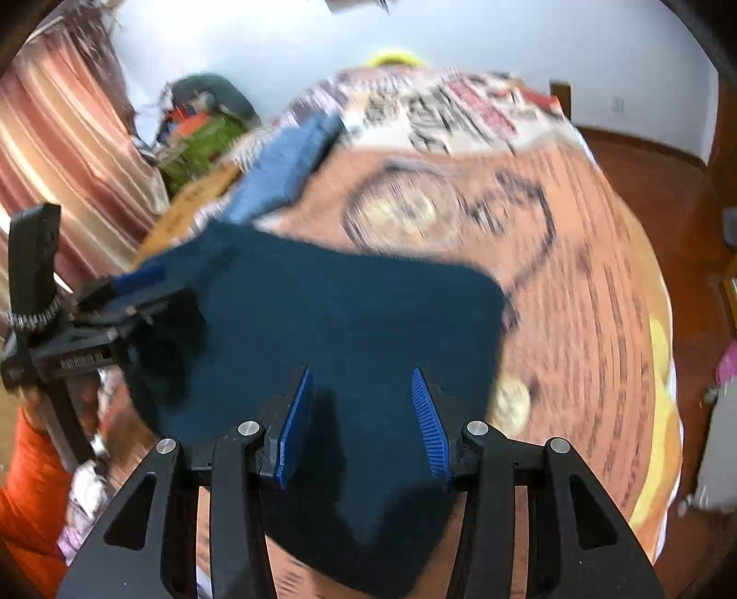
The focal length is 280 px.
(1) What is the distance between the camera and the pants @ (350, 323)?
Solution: 17.9 cm
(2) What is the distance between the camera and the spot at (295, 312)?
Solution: 19.5 cm
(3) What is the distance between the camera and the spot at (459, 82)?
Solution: 42.4 cm
